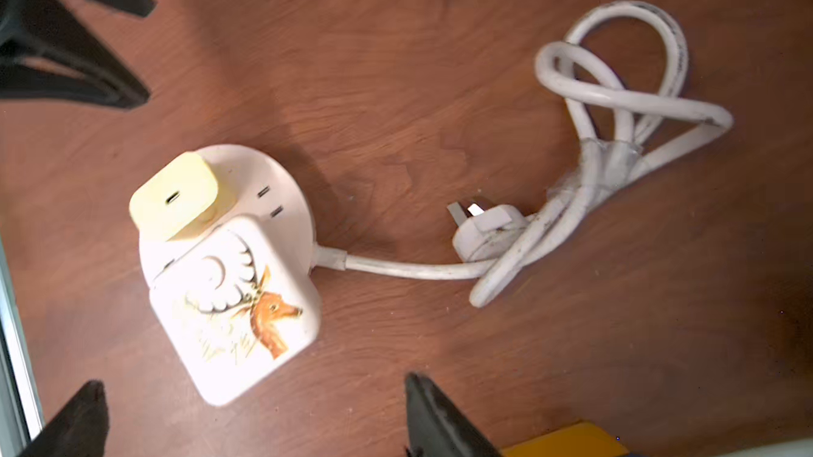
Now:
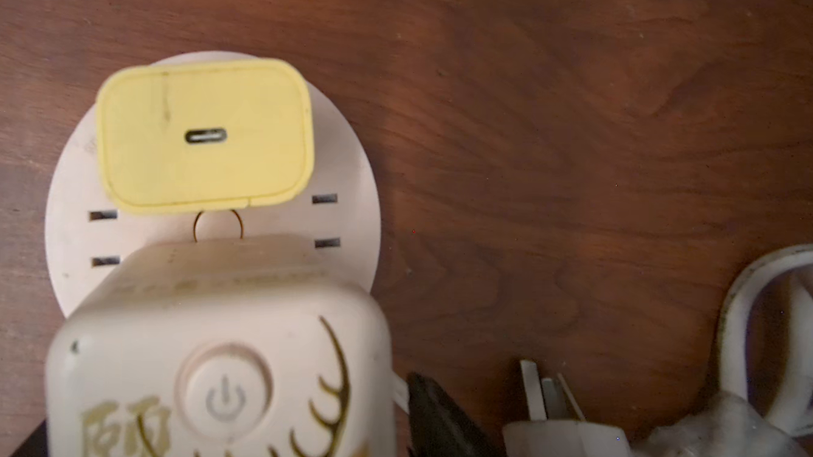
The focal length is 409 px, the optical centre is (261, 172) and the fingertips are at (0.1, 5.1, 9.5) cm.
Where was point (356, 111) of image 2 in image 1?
[272, 136]
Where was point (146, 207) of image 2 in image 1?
[173, 239]
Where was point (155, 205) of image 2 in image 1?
[174, 236]
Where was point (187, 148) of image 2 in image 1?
[169, 206]
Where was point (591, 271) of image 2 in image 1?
[461, 127]
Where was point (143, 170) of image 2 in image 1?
[159, 225]
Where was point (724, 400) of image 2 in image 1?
[581, 145]
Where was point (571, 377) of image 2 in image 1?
[488, 195]
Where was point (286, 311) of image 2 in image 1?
[218, 235]
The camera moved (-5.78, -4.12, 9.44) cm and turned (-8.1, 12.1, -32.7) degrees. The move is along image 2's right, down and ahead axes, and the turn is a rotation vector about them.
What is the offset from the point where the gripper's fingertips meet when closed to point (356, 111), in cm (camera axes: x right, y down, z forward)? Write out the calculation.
Same point in image 1: (272, 136)
Lens distortion: small
Without the rotation = (272, 136) rotated by (8.1, -12.1, 32.7) degrees = (224, 66)
Shift in x = 224 - 356 = -132 px
Pixels from centre = 224 - 261 = -37 px
Depth = (focal length × move right - pixels from centre × move ahead) / shift = (409 × (-5.78) - (-37) × 9.44) / (-132) = (-2364.02 - (-349.28)) / (-132) = -2014.74 / (-132) = 15.3 cm
Right of the camera ≈ 3.5 cm
Down from the camera ≈ -2.1 cm
Offset = (right, down, depth) - fingertips = (3.5, -2.1, 15.3) - (0.1, 5.1, 9.5) = (3.4, -7.2, 5.8) cm
Between the fingers? no
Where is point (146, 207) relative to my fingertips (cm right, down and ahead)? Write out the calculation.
Same point in image 1: (173, 239)
Lens distortion: small
Without the rotation = (173, 239) rotated by (8.1, -12.1, 32.7) degrees = (74, 99)
Shift in y = 99 - 207 = -108 px
Pixels from centre = 99 - 172 = -73 px
Depth = (focal length × move down - pixels from centre × move ahead) / shift = (409 × (-4.12) - (-73) × 9.44) / (-108) = (-1685.08 - (-689.12)) / (-108) = -995.96 / (-108) = 9.2 cm
Right of the camera = (x - centre x) × depth / focal length = (146 - 261) × 9.2 / 409 = -2.6 cm
Down from the camera = (y - centre y) × depth / focal length = (207 - 172) × 9.2 / 409 = 0.8 cm
Offset = (right, down, depth) - fingertips = (-2.6, 0.8, 9.2) - (0.1, 5.1, 9.5) = (-2.7, -4.3, -0.3) cm
Between the fingers? no
